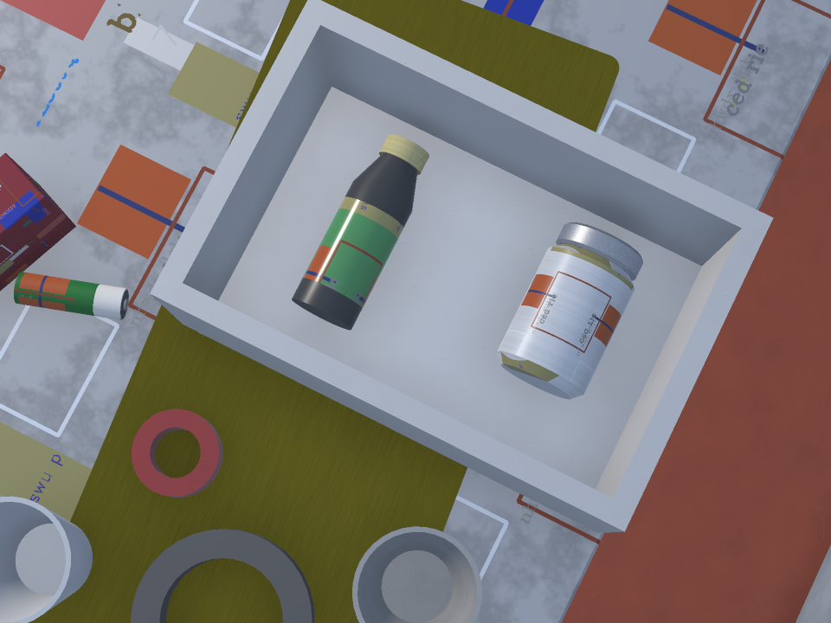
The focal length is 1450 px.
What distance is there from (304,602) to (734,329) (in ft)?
3.545

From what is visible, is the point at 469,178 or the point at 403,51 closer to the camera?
the point at 403,51

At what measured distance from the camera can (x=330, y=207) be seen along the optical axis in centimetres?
95.5

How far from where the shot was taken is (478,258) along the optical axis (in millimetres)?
950

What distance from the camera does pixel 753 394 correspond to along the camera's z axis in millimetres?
1839

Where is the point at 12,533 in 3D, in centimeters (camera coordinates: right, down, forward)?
(-25.0, 13.8, 89.9)

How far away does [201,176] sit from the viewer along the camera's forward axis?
0.962 meters

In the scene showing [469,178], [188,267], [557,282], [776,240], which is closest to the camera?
[188,267]

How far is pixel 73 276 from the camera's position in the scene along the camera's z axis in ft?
3.123

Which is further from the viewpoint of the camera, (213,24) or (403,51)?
(213,24)

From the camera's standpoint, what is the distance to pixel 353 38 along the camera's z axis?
2.793 feet

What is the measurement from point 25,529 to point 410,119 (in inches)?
14.16

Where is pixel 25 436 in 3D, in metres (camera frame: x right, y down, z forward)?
(-0.252, 0.081, 0.936)

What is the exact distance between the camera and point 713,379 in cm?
184.2

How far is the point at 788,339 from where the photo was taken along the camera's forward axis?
6.069ft

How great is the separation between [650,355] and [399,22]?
0.279 meters

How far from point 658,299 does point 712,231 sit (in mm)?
91
